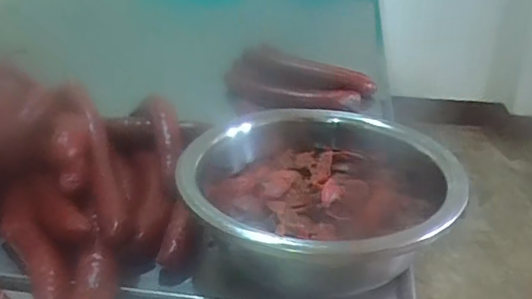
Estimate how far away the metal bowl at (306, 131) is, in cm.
56.7
